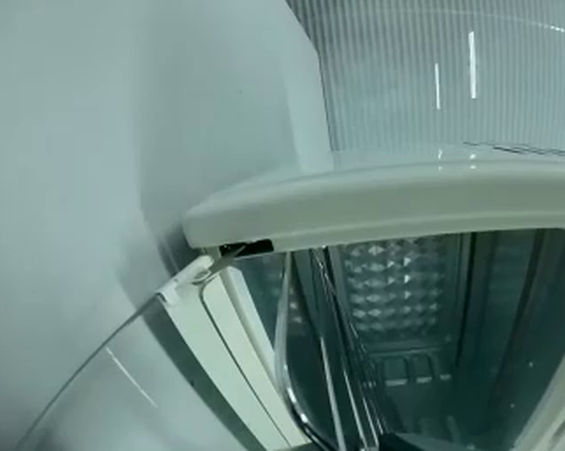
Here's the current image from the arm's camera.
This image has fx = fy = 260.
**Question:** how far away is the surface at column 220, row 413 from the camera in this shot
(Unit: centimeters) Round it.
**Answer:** ~14 centimetres

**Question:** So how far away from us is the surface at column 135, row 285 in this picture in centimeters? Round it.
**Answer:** ~12 centimetres

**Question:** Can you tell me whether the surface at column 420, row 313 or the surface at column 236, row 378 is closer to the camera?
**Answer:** the surface at column 236, row 378

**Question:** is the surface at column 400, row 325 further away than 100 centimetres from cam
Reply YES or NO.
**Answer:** NO

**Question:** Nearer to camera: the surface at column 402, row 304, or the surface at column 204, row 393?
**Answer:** the surface at column 204, row 393

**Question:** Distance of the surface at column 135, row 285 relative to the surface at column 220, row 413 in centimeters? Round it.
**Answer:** ~9 centimetres

